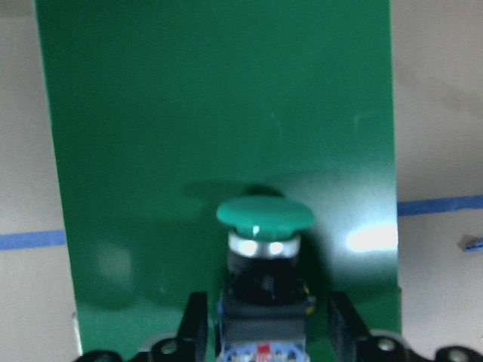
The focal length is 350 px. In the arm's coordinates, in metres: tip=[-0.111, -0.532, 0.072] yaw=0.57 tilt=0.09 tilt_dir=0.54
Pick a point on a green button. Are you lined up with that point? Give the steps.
Green button: at (260, 218)
Going straight down, the gripper lands at: (270, 307)
Gap right in the image: about -0.006 m
Gap up in the image: about 0.046 m
Image right, in the arm's axes = (cos(yaw), sin(yaw)) = (cos(0.57), sin(0.57)) = (0.842, 0.540)
Image up, in the arm's axes = (-sin(yaw), cos(yaw)) = (-0.540, 0.842)
Move = gap right * image right + gap up * image up = -0.006 * (0.842, 0.540) + 0.046 * (-0.540, 0.842) = (-0.030, 0.035) m
Goal = tip + move = (-0.111, -0.532) + (-0.030, 0.035) = (-0.141, -0.497) m
Distance to move = sqrt((-0.030)^2 + 0.035^2) = 0.046 m
Lined up (within 0.02 m)? 0.046 >= 0.02, so no
